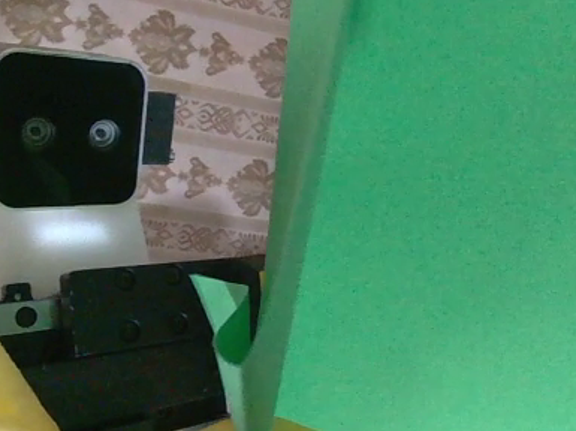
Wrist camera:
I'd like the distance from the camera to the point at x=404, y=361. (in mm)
154
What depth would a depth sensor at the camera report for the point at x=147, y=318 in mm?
169
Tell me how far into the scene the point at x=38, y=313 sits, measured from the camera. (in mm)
161
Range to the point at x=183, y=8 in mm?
635
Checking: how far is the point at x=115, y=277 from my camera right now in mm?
165
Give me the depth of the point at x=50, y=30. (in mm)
594
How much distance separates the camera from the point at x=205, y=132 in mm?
665
